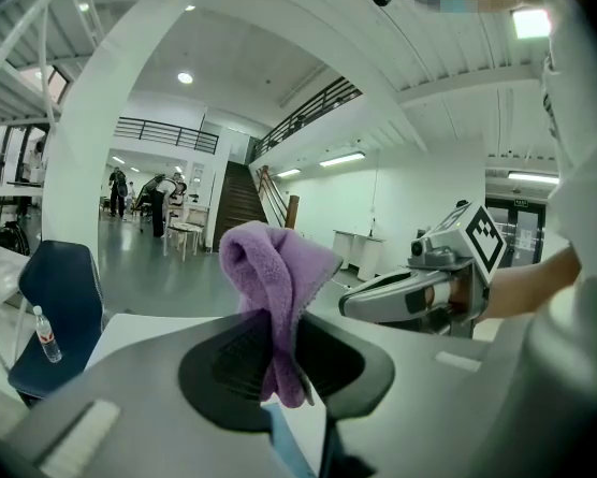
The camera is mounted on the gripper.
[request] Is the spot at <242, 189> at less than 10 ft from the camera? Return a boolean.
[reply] false
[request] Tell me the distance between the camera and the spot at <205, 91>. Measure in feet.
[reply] Looking through the camera, the spot at <205, 91> is about 11.5 ft away.
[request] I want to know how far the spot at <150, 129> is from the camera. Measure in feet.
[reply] Seen from the camera, the spot at <150, 129> lies at a depth of 10.4 ft.
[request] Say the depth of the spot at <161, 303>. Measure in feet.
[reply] From the lens, the spot at <161, 303> is about 3.3 ft away.
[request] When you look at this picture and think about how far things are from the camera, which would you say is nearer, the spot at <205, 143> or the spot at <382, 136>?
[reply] Between the spot at <205, 143> and the spot at <382, 136>, the one closer to the camera is the spot at <382, 136>.
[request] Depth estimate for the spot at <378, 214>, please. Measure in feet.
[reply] The distance from the camera to the spot at <378, 214> is 9.8 ft.
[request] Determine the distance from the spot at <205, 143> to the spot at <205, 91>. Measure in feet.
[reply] The direct distance between the spot at <205, 143> and the spot at <205, 91> works out to 5.9 ft.
